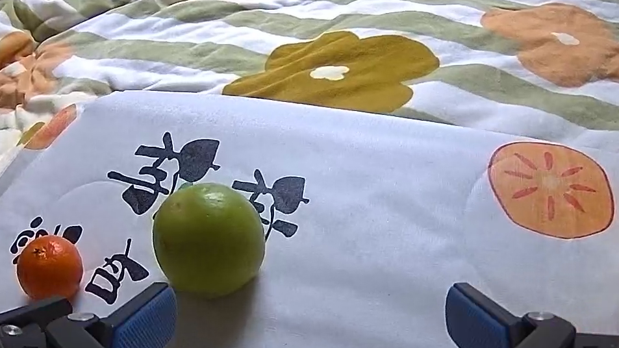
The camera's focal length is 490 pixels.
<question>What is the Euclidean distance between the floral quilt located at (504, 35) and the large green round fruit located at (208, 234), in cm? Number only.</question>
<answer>67.5</answer>
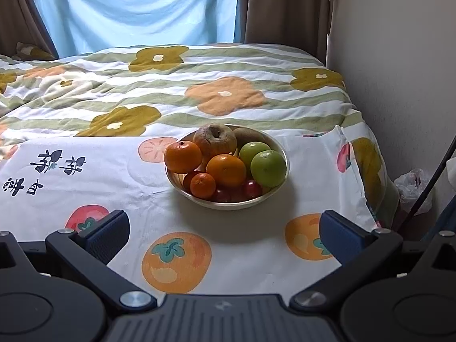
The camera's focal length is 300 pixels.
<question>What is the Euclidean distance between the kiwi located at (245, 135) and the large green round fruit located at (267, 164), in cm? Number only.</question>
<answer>10.9</answer>
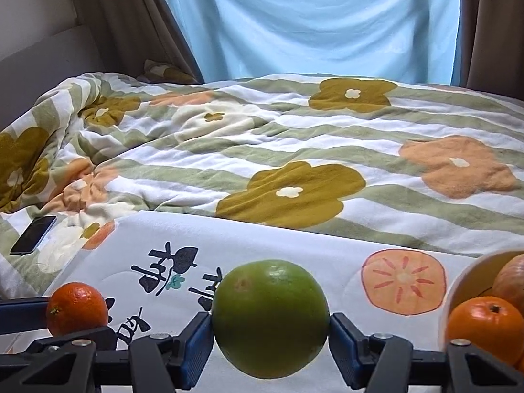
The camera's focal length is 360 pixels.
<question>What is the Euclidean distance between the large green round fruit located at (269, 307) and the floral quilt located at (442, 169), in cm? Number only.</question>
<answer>74.3</answer>
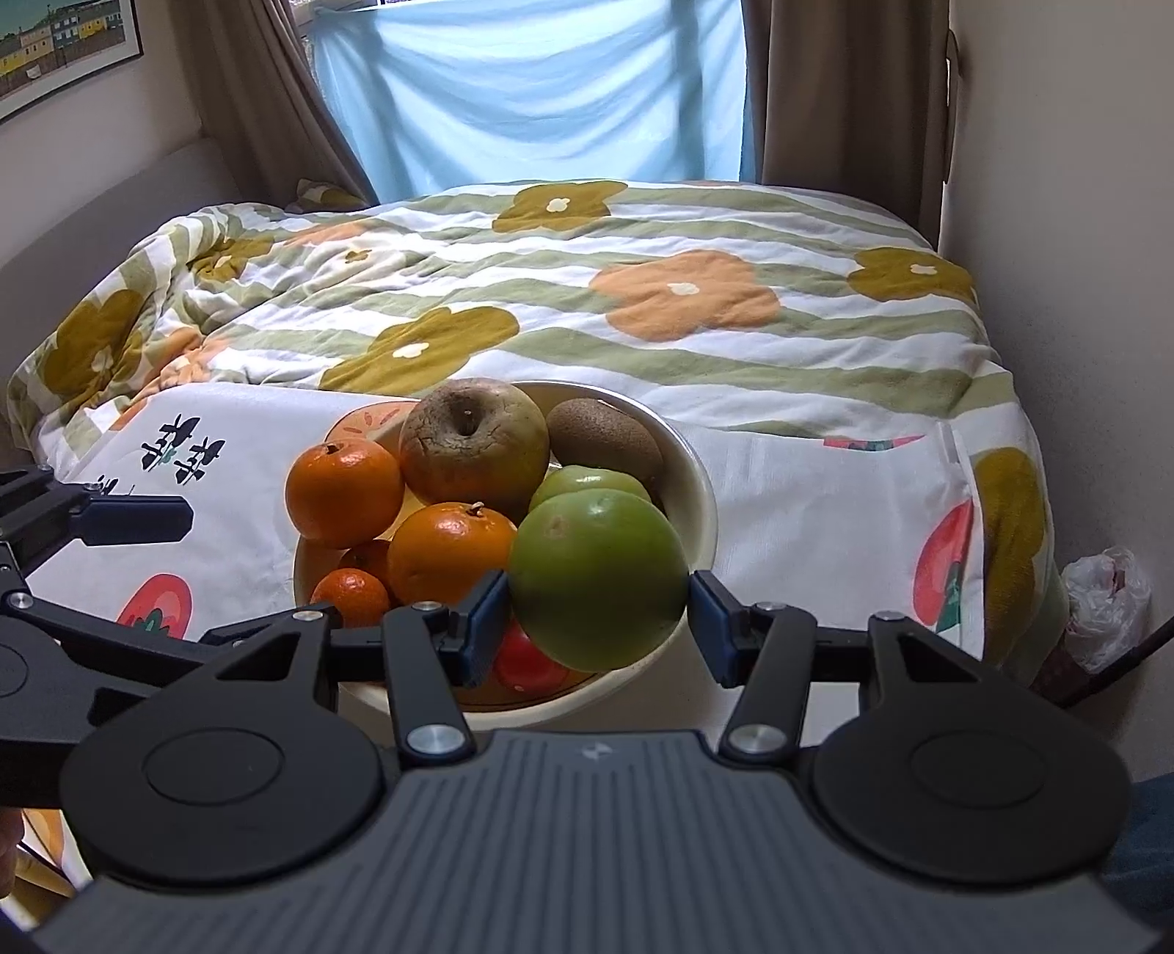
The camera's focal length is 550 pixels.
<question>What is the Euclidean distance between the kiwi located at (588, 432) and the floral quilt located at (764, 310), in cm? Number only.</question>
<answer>57.4</answer>
